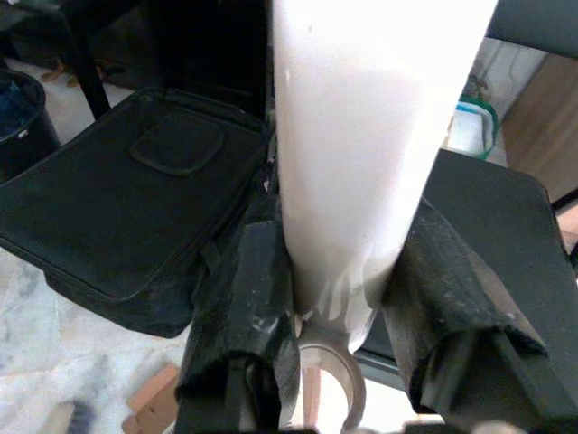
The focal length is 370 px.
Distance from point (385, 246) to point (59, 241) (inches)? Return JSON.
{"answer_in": 26.9}
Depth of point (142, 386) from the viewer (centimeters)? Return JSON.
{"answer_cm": 72.1}
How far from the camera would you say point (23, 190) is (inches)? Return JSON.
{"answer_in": 26.3}
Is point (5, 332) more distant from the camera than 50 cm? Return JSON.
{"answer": true}
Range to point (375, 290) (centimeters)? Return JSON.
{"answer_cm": 7.1}
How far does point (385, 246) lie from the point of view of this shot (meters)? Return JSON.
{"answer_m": 0.061}
